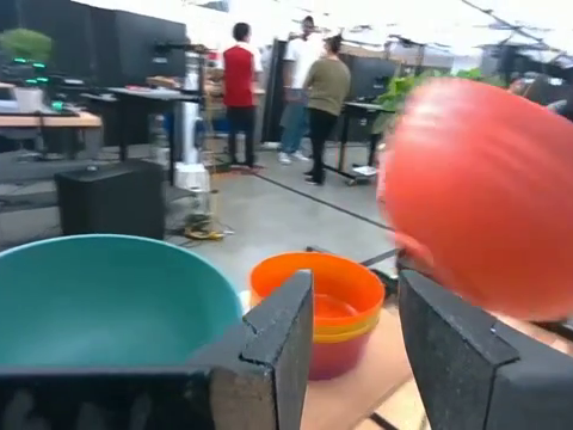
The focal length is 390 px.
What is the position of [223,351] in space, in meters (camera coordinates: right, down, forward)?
(-0.010, 0.022, 0.063)

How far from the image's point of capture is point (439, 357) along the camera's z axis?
0.07m

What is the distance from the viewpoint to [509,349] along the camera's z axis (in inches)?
2.34

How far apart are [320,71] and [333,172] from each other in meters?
1.70

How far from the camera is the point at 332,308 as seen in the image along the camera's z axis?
38.7cm

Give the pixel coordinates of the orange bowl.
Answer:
[316,294]

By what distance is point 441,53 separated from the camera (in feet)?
15.67

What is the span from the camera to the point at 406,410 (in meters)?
0.48

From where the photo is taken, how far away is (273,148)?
563.9 centimetres

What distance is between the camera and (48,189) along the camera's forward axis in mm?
2828

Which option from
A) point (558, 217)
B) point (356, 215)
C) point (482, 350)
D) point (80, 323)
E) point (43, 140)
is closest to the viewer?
point (482, 350)

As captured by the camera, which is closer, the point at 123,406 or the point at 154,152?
the point at 123,406

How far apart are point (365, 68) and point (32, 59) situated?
363.4 centimetres

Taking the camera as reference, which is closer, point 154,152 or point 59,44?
point 59,44

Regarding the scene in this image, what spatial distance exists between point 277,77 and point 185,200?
98.67 inches

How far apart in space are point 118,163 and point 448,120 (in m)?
2.79

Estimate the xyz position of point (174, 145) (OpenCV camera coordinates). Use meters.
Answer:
(-1.056, -0.668, 3.816)

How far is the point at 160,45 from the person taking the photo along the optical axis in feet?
10.70
